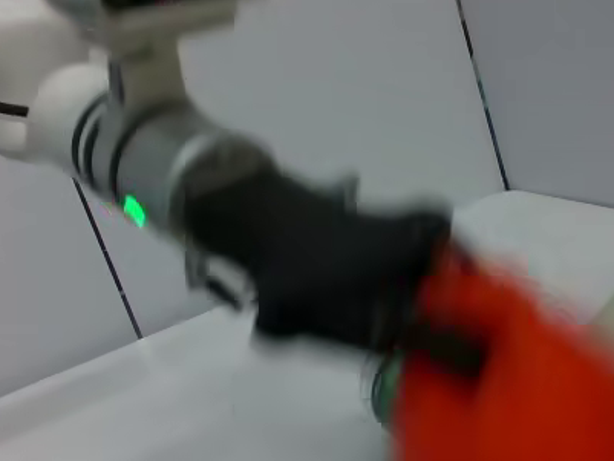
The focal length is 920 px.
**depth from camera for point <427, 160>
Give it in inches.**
Approx. 36.5 inches.

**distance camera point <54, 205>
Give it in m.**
Approx. 0.846 meters.

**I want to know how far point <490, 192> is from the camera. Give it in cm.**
Approx. 95.2 centimeters.

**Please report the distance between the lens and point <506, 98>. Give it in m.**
Approx. 0.888 meters.

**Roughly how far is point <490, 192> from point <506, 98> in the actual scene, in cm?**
Approx. 10.8 centimeters.

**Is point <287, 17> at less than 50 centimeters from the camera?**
No.

